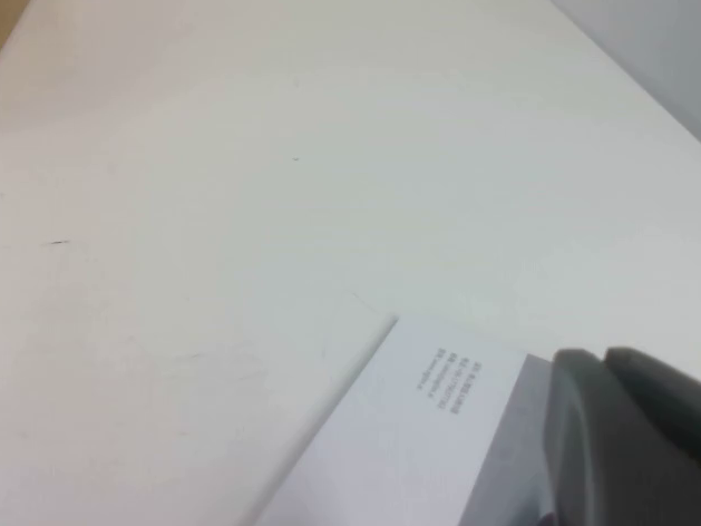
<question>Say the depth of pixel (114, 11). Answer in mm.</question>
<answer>575</answer>
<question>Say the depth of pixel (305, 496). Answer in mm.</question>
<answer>239</answer>
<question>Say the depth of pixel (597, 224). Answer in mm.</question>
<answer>372</answer>
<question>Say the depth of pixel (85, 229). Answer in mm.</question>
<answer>350</answer>
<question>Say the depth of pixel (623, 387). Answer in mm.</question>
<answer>98</answer>
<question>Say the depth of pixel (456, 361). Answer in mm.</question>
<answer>290</answer>
